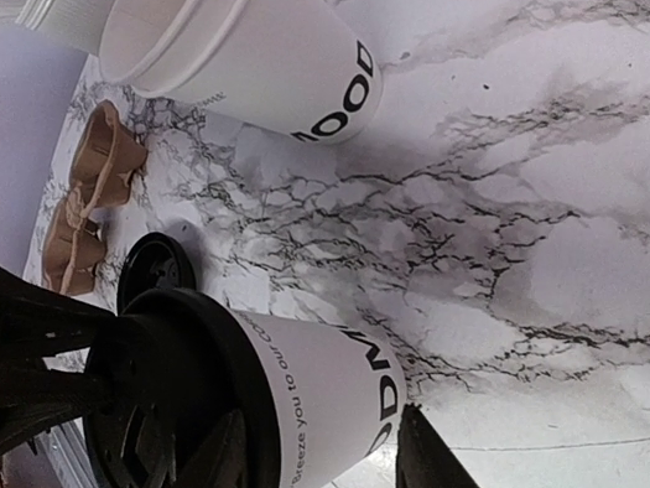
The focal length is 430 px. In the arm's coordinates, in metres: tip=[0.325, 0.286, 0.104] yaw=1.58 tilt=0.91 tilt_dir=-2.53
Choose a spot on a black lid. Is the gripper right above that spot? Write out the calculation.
Black lid: pixel (156, 263)
Going straight down, the gripper lands at: (455, 379)
Gap right in the picture ≈ -0.226 m
Gap up in the picture ≈ 0.073 m
Picture right, in the arm's axes = (cos(yaw), sin(yaw)) = (cos(1.58), sin(1.58)) = (-0.009, 1.000)
Picture up, in the arm's axes = (-sin(yaw), cos(yaw)) = (-1.000, -0.009)
Move = gap right * picture right + gap up * picture up = -0.226 * (-0.009, 1.000) + 0.073 * (-1.000, -0.009) = (-0.071, -0.227) m
Goal = tip + move = (0.325, 0.286) + (-0.071, -0.227) = (0.254, 0.059) m
Distance to move = sqrt((-0.071)^2 + (-0.227)^2) = 0.238 m
Lined up (within 0.02 m)? 0.238 >= 0.02, so no
